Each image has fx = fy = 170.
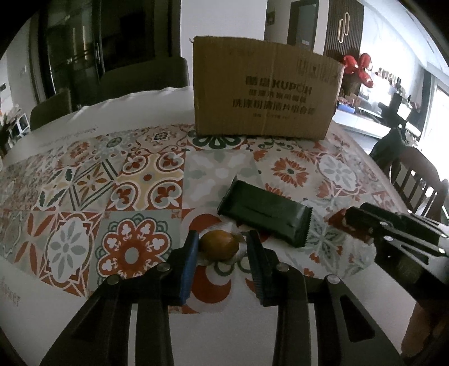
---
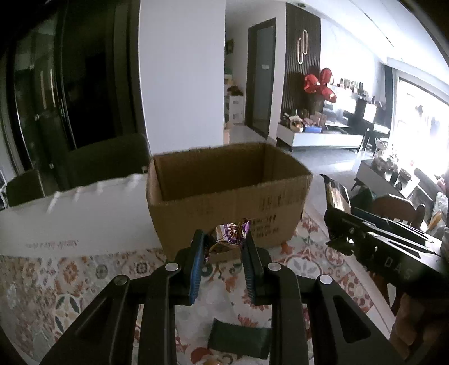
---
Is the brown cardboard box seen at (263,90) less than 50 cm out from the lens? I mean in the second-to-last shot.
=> yes
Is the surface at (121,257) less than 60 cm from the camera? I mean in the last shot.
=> yes
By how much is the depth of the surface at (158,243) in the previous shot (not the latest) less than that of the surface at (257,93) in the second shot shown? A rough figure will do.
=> 264 cm
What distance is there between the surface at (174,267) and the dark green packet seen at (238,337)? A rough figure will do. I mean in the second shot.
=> 20 cm
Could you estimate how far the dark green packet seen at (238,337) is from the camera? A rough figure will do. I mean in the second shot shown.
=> 17 cm
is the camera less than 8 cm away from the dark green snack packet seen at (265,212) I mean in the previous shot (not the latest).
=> no
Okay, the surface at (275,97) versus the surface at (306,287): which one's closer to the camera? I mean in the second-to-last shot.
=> the surface at (306,287)
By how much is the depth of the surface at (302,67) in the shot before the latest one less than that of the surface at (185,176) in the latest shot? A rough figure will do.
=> 15 cm
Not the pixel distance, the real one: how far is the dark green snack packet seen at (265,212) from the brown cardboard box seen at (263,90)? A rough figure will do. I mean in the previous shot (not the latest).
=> 16 cm
